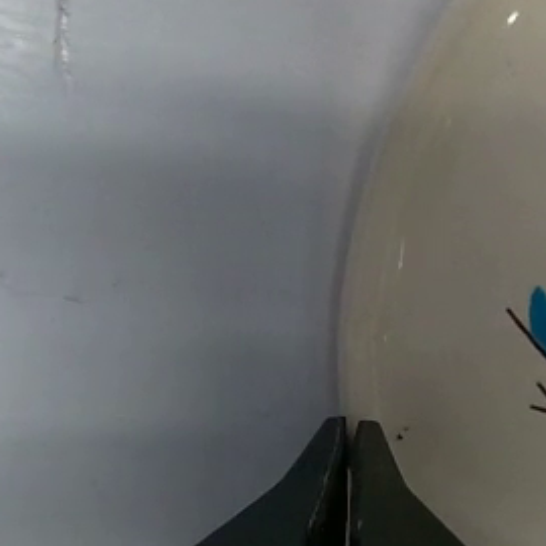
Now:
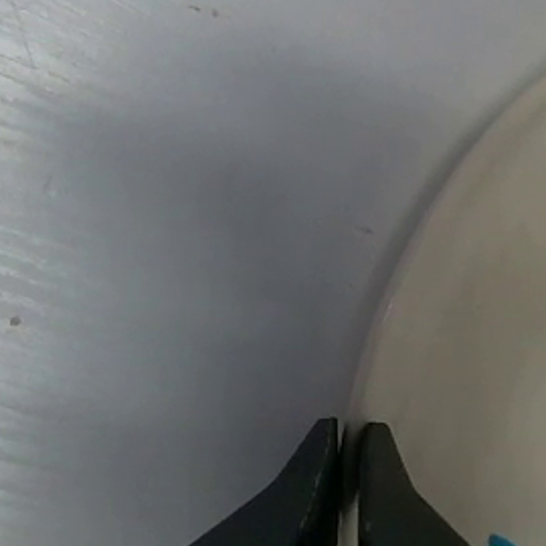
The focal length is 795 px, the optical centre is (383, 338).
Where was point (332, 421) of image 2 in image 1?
on the gripper
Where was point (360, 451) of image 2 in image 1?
on the gripper
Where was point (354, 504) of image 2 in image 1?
on the gripper
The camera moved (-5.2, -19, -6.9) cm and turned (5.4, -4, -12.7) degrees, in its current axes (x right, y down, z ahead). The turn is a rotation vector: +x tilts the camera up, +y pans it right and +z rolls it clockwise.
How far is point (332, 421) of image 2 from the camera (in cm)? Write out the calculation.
Match in image 1: it moves with the camera, so can't triangulate
Depth by eye ≈ 14.2 cm
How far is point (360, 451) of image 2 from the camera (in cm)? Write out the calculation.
Match in image 1: it moves with the camera, so can't triangulate
Depth by eye ≈ 12.6 cm
